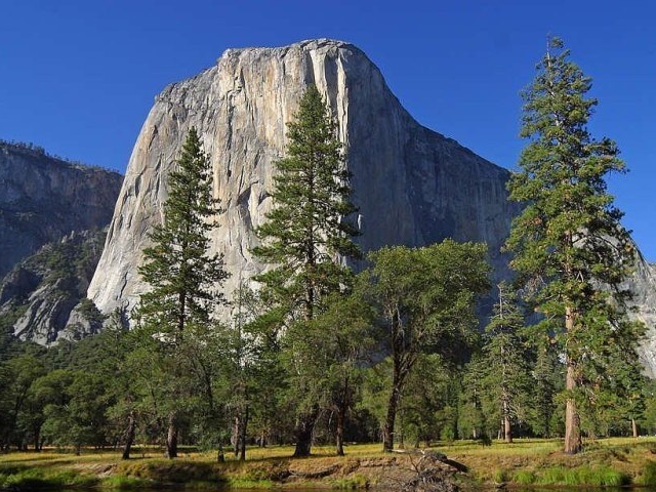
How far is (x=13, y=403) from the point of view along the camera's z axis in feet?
182

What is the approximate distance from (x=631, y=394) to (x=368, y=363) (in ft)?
37.5

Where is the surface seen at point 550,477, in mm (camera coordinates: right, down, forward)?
(7554, 7834, 19924)

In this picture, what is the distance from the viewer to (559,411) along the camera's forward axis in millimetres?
56052

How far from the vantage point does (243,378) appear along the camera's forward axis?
83.5ft

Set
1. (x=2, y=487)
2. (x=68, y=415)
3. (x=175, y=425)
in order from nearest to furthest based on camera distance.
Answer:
(x=2, y=487)
(x=175, y=425)
(x=68, y=415)

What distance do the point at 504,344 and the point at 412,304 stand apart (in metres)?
28.9

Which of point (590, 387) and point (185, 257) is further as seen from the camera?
point (185, 257)

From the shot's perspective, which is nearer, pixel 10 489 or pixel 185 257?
pixel 10 489

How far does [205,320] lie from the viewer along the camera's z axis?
30.5m

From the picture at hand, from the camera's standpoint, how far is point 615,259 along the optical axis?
2249cm

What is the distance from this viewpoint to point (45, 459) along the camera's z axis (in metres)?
29.6

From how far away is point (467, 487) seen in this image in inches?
765

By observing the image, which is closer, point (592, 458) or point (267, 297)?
point (592, 458)

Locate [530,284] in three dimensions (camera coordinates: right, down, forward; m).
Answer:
(8.15, 1.55, 23.68)

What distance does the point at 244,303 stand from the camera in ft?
103

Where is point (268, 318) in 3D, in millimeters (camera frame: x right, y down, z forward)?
(-2739, 3307, 27156)

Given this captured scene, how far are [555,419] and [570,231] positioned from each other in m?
45.2

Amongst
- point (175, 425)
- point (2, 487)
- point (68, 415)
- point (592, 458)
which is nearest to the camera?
point (592, 458)

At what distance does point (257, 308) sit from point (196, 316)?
3317 millimetres

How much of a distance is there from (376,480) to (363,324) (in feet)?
19.9

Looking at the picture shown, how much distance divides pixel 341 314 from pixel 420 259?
4.79m

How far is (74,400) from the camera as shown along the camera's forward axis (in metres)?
55.8
